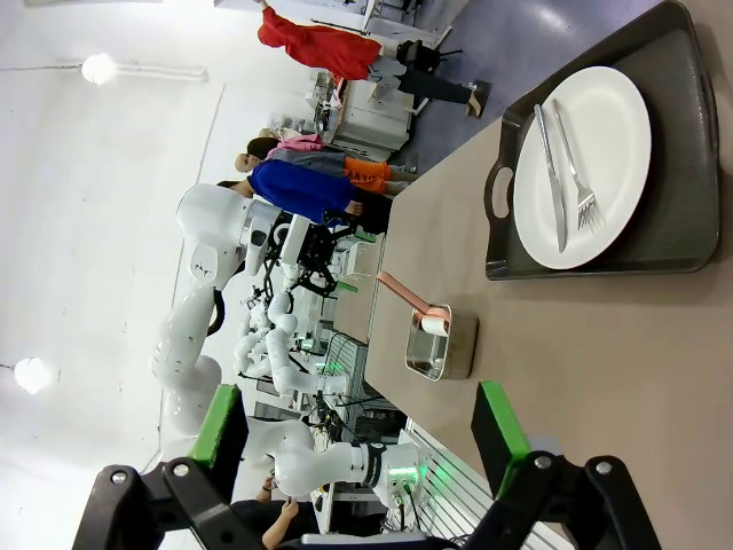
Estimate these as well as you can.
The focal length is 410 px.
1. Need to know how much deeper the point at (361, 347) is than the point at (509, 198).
Around 1.59 m.
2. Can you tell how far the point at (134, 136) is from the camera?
Around 4.26 m.
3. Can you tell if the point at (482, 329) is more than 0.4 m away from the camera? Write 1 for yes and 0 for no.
1
